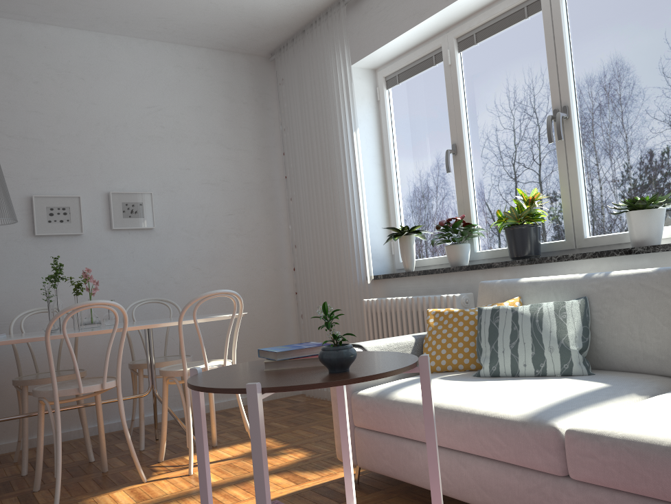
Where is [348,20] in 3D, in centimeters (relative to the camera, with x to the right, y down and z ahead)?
(9, -165, 440)

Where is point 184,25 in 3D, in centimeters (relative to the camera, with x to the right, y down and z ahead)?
(-112, -167, 455)

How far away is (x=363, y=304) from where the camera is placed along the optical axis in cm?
402

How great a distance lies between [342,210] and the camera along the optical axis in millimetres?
4415

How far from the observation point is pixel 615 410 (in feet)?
5.91

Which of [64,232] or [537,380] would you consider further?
[64,232]

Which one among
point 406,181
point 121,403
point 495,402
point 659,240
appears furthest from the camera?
point 406,181

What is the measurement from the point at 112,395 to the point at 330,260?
1.85m

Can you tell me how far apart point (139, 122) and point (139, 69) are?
1.36 ft

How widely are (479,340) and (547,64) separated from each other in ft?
5.41

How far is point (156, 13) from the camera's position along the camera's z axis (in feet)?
14.2

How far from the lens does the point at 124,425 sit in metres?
3.00

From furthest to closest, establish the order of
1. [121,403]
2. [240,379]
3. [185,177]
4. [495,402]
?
[185,177] > [121,403] > [495,402] > [240,379]

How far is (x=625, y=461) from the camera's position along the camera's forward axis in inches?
61.2

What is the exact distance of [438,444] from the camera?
2.15m

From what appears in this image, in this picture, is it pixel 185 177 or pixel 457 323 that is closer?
pixel 457 323

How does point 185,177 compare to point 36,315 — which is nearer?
point 36,315

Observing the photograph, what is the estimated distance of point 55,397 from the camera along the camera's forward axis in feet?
9.22

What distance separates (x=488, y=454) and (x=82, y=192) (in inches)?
138

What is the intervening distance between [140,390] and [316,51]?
273cm

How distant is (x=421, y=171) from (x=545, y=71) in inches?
43.5

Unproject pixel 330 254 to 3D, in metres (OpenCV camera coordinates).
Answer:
(-0.04, 0.02, 4.61)

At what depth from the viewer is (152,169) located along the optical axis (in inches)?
183
